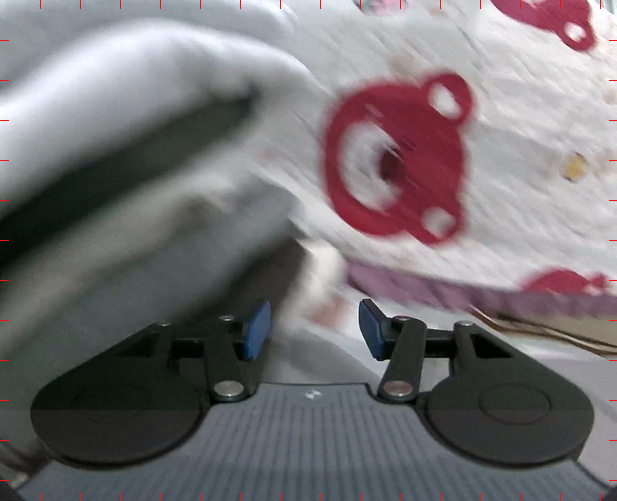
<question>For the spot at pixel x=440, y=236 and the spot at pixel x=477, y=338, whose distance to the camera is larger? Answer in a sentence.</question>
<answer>Of the spot at pixel x=440, y=236 and the spot at pixel x=477, y=338, the more remote from the camera is the spot at pixel x=440, y=236.</answer>
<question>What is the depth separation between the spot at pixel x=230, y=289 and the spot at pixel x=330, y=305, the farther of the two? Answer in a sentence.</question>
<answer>Compared with the spot at pixel x=230, y=289, the spot at pixel x=330, y=305 is farther from the lens by 0.158m.</answer>
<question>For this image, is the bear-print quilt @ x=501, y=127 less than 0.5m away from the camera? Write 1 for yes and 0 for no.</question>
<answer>1</answer>
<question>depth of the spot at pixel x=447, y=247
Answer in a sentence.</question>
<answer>From the viewpoint of this photo, the spot at pixel x=447, y=247 is 0.373m away.</answer>
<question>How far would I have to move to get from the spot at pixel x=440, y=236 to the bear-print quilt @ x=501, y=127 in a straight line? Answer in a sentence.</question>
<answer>Measured point to point, the spot at pixel x=440, y=236 and the bear-print quilt @ x=501, y=127 are 0.173m apart.</answer>
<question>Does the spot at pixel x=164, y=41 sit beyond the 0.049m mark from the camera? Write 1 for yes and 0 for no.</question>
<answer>1</answer>
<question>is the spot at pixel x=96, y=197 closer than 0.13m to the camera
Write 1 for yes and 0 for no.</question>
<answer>1</answer>
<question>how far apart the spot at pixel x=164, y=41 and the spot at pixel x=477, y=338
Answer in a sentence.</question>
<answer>distance from the spot at pixel x=164, y=41 to the spot at pixel x=477, y=338 is roughly 0.164m</answer>
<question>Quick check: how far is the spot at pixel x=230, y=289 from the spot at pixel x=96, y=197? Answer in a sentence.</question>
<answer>Taking depth into account, the spot at pixel x=230, y=289 and the spot at pixel x=96, y=197 are 0.135m apart.</answer>
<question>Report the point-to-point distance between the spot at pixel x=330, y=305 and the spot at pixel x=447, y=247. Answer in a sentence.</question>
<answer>The estimated distance from the spot at pixel x=447, y=247 to the spot at pixel x=330, y=305 is 0.182m.</answer>
